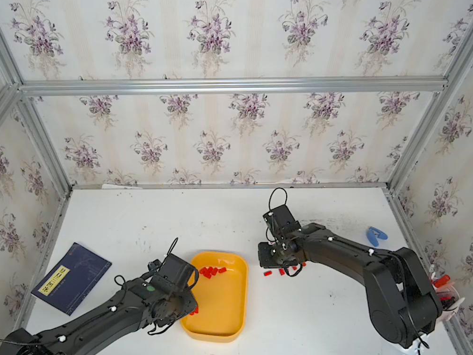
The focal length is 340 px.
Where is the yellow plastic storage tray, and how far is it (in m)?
(222, 316), 0.912 m
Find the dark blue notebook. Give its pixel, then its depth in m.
(74, 277), 0.982 m
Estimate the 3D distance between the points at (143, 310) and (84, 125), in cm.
72.0
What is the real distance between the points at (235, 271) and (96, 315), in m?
0.523
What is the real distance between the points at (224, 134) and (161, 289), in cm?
61.8
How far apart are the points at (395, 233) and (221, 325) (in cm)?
64.6
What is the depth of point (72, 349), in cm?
45.9
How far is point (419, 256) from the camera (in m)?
1.094
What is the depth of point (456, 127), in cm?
97.5
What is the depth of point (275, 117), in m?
1.082
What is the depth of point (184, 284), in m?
0.712
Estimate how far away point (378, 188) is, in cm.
125.2
